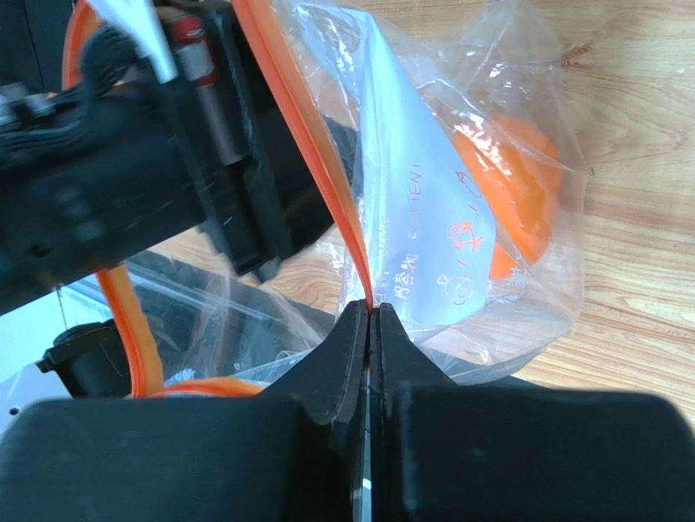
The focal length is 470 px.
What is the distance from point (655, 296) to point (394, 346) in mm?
220

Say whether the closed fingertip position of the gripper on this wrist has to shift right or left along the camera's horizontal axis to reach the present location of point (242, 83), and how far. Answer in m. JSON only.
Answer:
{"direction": "left", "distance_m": 0.039}

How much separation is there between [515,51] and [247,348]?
0.352 metres

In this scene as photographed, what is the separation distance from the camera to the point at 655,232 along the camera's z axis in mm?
243

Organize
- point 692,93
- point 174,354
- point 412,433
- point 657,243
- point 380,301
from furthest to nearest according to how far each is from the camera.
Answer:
1. point 174,354
2. point 657,243
3. point 692,93
4. point 380,301
5. point 412,433

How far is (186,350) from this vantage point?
19.45 inches

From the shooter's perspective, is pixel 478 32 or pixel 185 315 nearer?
pixel 478 32

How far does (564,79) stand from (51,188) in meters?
0.243

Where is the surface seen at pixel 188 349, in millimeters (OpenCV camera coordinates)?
(-165, 93, 494)

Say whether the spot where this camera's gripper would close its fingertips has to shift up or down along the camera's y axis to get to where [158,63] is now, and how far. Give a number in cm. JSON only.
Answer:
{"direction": "up", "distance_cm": 7.4}

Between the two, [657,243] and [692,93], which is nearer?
[692,93]

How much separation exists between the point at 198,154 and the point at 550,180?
0.199 m

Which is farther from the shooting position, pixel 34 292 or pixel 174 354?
pixel 174 354

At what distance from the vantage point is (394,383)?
0.082 metres

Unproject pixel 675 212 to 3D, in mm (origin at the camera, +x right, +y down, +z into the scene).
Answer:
(172, -25, 235)

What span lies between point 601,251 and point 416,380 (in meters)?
0.223

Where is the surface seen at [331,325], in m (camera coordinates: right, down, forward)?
(-0.013, 0.056, 0.407)

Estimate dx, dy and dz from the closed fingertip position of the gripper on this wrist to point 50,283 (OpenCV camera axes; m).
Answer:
(-0.103, -0.009, 0.006)

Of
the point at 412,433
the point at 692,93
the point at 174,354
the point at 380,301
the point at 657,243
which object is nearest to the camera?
the point at 412,433

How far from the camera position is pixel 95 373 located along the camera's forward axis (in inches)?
15.89

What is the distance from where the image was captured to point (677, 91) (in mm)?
219

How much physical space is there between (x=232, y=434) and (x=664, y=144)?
0.269 metres

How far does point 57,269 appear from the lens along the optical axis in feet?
0.504

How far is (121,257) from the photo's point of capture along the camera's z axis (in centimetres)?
16.7

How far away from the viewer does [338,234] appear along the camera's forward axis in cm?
37.0

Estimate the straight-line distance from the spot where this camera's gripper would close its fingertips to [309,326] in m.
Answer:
0.278

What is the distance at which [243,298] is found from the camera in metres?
0.460
